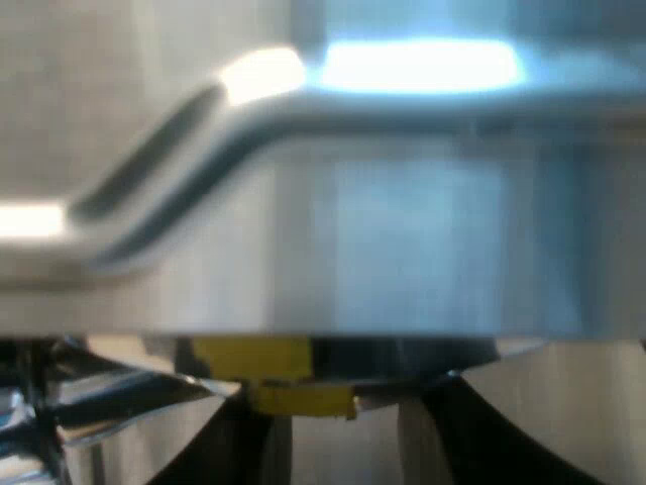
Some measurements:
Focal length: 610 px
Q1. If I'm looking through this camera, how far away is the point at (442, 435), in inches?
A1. Approximately 3.1 inches

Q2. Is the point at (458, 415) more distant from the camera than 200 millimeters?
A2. No

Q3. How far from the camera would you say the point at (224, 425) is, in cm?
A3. Approximately 8.3 centimeters

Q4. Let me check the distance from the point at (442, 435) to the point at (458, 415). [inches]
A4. Approximately 0.2 inches

